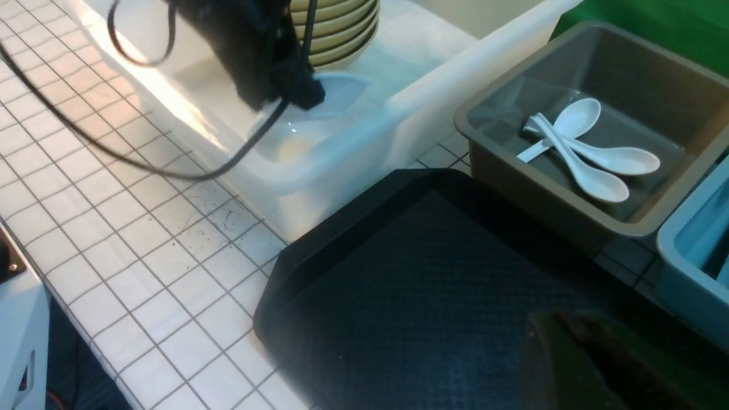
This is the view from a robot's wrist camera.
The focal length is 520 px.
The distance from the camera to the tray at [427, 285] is 0.517 m.
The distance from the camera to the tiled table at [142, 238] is 0.560 m.
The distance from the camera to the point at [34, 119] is 0.668 m.
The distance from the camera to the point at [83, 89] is 0.701 m.
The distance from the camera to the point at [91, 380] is 1.277 m.
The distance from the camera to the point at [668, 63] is 0.582 m.
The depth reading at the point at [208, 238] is 0.561 m.
